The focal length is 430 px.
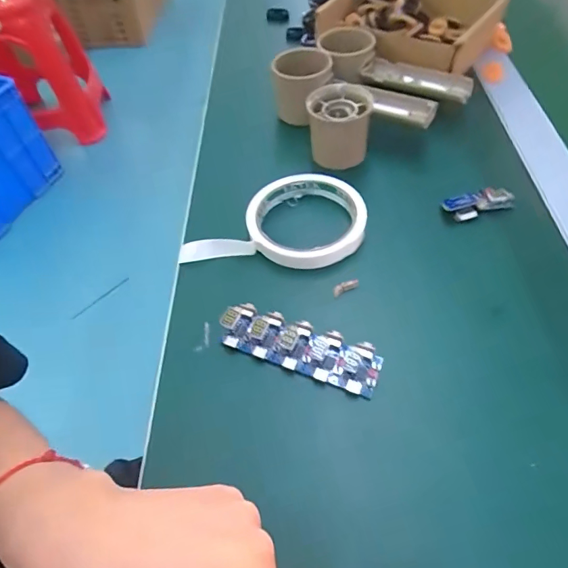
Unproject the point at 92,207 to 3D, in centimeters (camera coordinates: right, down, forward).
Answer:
(-68.4, -27.2, 153.6)

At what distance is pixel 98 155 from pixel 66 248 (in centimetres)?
36.6

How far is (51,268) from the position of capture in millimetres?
1411

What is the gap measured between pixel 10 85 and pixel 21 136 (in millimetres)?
144

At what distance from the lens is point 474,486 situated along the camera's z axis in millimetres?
287

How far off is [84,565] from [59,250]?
4.726 feet

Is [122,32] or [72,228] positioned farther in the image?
[122,32]

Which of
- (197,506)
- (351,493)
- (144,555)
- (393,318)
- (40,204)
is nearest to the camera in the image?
(144,555)

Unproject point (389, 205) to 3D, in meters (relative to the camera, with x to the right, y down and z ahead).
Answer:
(0.095, -0.071, 0.385)

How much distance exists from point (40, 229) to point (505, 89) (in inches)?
54.25

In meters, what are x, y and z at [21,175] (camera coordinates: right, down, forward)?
(-0.799, -0.330, 1.310)

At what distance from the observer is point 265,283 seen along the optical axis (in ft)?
1.233

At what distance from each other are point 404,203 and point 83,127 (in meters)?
1.447

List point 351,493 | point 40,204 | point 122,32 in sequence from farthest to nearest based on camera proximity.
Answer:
point 122,32 > point 40,204 > point 351,493

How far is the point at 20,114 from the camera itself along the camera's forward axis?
4.002 ft

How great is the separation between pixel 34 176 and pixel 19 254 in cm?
24.8

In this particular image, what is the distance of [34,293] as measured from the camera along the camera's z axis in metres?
1.367

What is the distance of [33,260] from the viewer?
1.367m

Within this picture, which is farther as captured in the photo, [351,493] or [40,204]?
[40,204]

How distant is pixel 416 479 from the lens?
29.9 cm

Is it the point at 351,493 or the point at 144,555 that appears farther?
the point at 351,493

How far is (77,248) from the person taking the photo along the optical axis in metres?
1.461

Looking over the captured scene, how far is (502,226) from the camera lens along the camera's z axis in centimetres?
34.5
